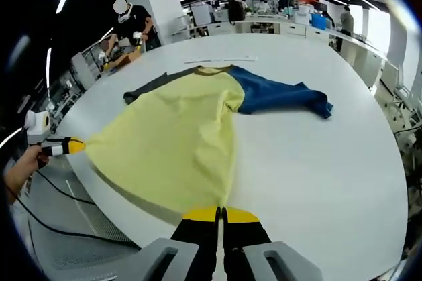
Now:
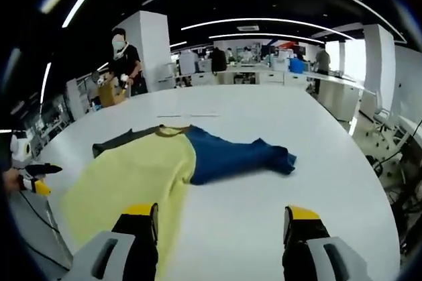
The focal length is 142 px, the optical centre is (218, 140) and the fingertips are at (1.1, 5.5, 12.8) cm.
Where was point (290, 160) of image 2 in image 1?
[328, 107]
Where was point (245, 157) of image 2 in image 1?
[289, 96]
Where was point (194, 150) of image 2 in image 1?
[240, 85]
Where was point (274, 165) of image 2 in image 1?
[315, 108]
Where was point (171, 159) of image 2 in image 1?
[217, 93]
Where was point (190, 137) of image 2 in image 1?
[234, 75]
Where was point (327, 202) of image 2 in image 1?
[365, 148]
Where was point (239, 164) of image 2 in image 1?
[287, 101]
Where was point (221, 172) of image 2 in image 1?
[267, 105]
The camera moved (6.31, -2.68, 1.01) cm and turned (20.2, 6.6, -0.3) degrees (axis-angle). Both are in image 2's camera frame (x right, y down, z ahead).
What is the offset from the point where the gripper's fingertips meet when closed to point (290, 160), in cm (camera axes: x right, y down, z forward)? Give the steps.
In image 1: (328, 107)
Lens distortion: too large to triangulate
Depth by eye ≈ 25.0 cm
Right of the camera ≈ 14.0 cm
Down from the camera ≈ 3.9 cm
From the fingertips = (right, down, depth) - fingertips = (14.0, 3.9, 25.0) - (1.1, 5.5, 12.8) = (12.9, -1.6, 12.2) cm
Would closing now pinch that exact spot? no
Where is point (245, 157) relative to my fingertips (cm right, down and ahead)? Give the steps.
In image 1: (289, 96)
Lens distortion: too large to triangulate
Depth by eye ≈ 26.3 cm
Right of the camera = (x - centre x) · depth / focal length = (245 - 218) · 26.3 / 142 = 5.0 cm
Down from the camera = (y - centre y) · depth / focal length = (157 - 140) · 26.3 / 142 = 3.1 cm
From the fingertips = (right, down, depth) - fingertips = (5.0, 3.1, 26.3) - (1.1, 5.5, 12.8) = (3.9, -2.4, 13.5) cm
Would closing now pinch that exact spot? no
